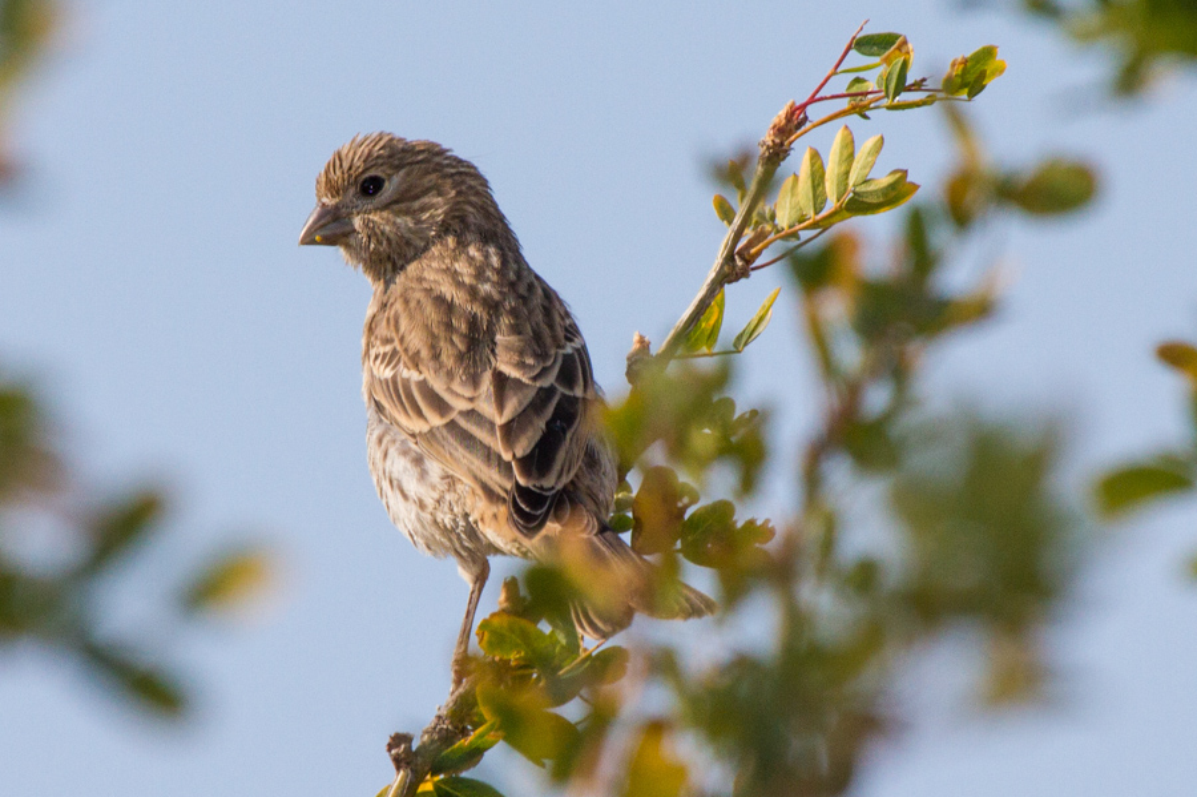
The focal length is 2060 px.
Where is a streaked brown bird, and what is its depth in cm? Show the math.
Position in the image: (475, 381)
Edges: (359, 137), (599, 636)
Apparent size = √((599 − 359)² + (636 − 137)²) = 554 px
Real size ≈ 11.5 cm
Depth = focal length × real size / apparent size = 2060 × 11.5 / 554 = 42.8 cm
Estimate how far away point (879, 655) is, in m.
0.181
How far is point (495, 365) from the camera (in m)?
0.421
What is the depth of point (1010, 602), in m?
0.178
